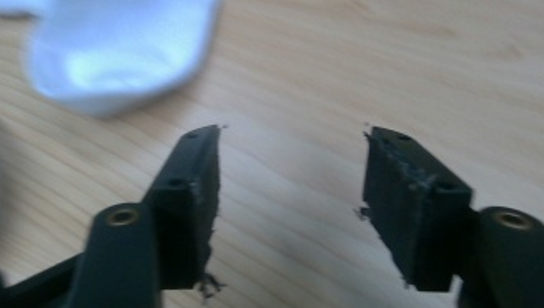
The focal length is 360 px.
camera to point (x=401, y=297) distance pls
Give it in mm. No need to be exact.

About 133 millimeters.

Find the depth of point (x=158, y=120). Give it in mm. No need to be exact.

About 164 millimeters.

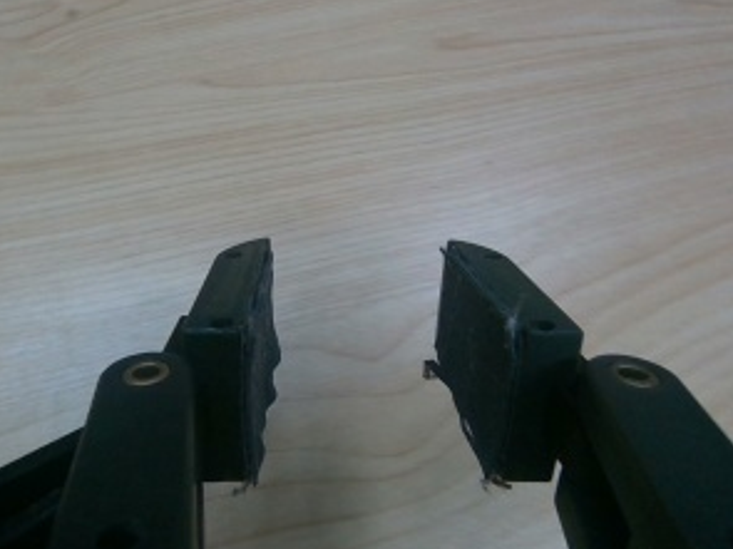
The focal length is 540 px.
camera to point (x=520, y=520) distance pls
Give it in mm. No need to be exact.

About 133 millimeters.

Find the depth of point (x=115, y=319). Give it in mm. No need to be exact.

About 136 millimeters.

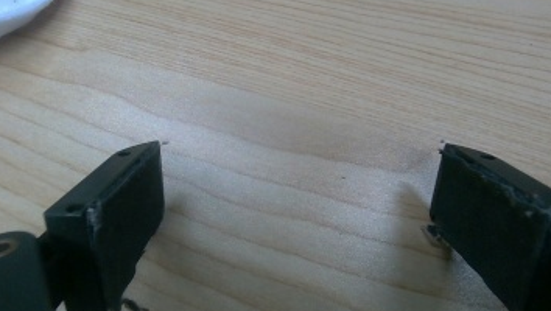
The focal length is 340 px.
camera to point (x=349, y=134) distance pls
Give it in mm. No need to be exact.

About 116 millimeters.

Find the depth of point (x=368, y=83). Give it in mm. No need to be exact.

About 126 millimeters.

